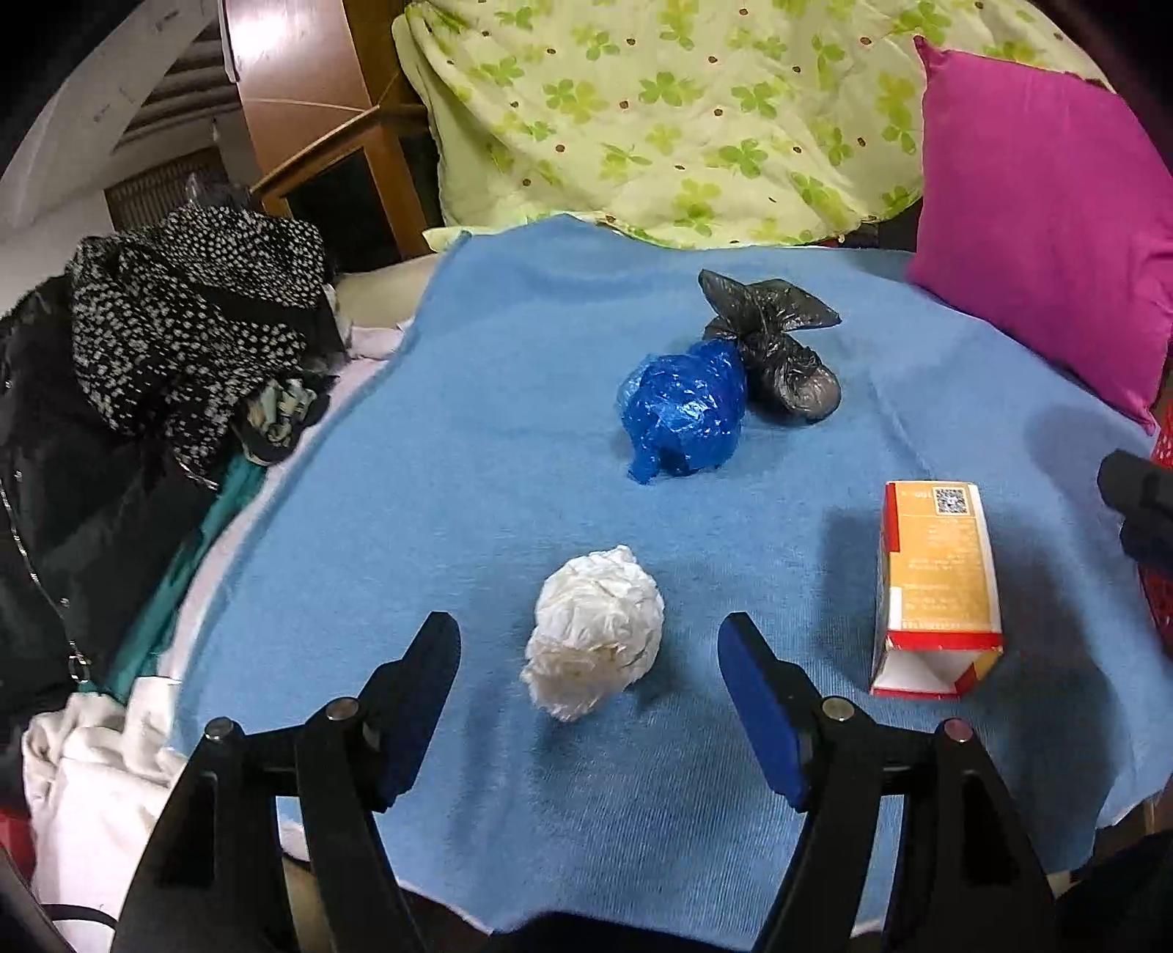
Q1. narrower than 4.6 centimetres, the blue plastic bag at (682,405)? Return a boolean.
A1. false

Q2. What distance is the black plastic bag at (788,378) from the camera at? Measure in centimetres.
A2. 24.8 centimetres

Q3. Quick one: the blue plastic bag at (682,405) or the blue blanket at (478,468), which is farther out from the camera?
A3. the blue blanket

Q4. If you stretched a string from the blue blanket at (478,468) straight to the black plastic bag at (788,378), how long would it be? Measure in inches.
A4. 8.6 inches

